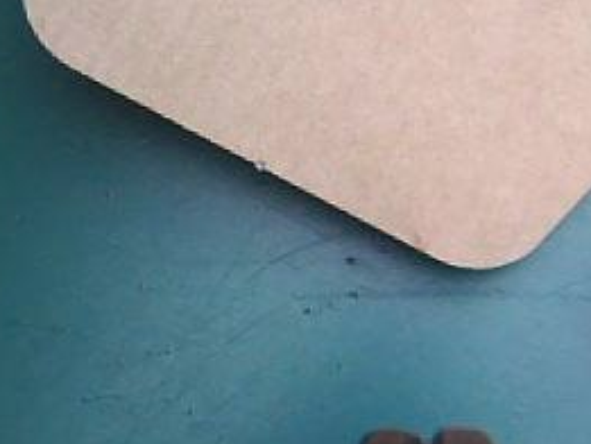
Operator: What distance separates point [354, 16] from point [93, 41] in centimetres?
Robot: 5.8 centimeters
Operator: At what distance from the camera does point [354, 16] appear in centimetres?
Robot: 25.3 centimeters
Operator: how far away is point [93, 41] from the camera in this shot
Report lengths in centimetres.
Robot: 25.2 centimeters
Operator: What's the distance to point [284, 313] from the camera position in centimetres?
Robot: 26.5 centimeters
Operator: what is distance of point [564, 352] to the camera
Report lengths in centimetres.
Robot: 25.9 centimeters
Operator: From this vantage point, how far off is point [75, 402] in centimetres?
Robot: 26.6 centimeters
